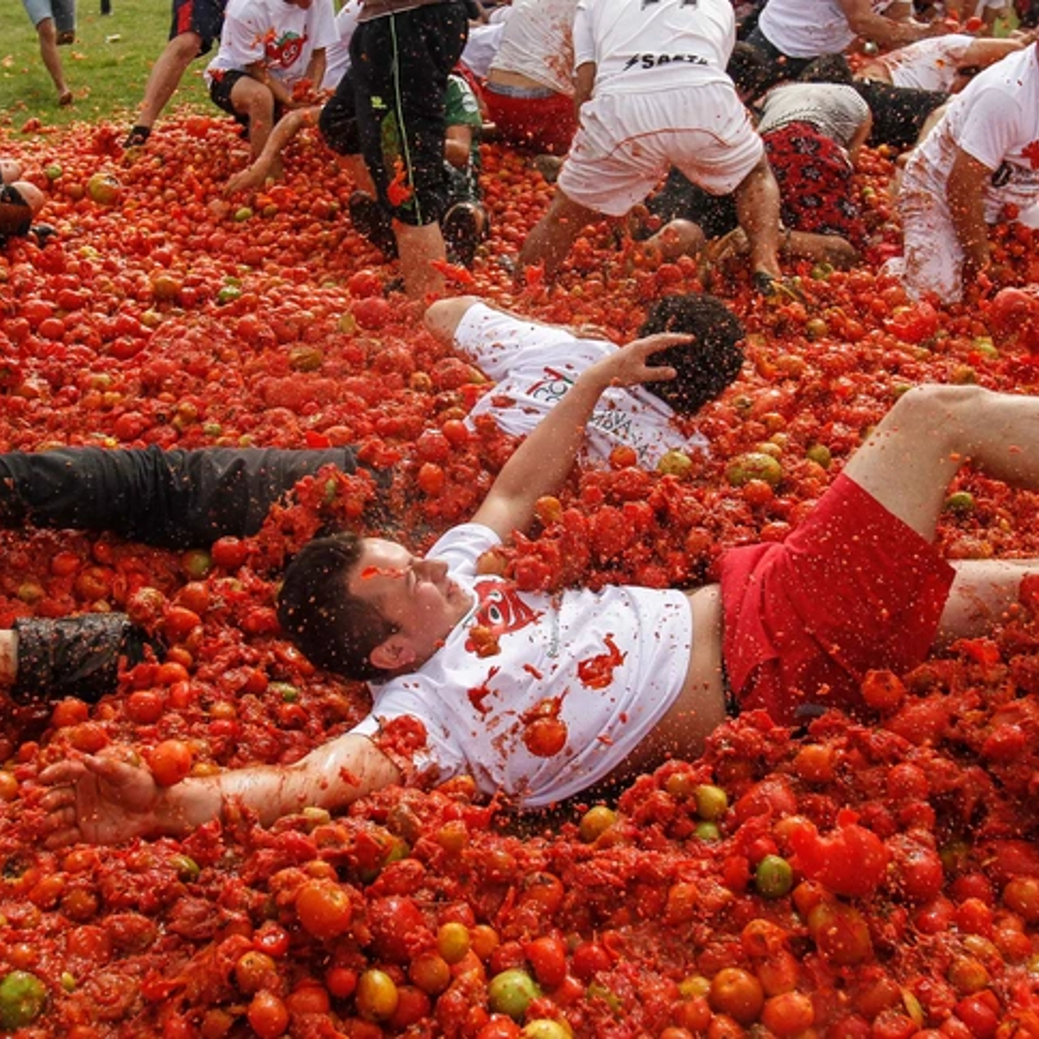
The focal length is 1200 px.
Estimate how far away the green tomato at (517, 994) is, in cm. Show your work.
Opposite edges: (488, 993), (540, 993)
Real span ≈ 12.2 cm
Span in the image = 540 - 488 = 52 px
Distance = focal length · real span / span in the image = 1200 · 12.2 / 52 = 281.5 cm
